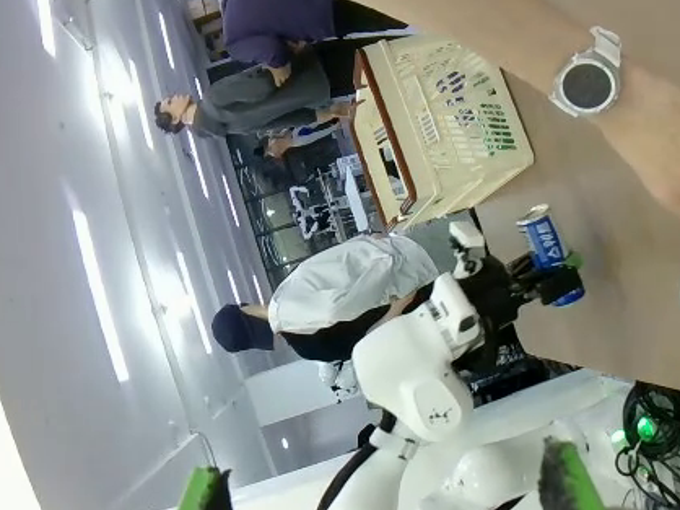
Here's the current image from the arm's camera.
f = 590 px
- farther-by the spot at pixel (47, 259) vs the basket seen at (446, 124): 1.89 meters
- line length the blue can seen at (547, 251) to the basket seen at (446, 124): 0.25 meters
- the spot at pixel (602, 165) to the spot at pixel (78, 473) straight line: 2.49 meters
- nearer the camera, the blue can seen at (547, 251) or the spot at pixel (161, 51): the blue can seen at (547, 251)
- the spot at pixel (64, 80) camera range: 3.50 meters
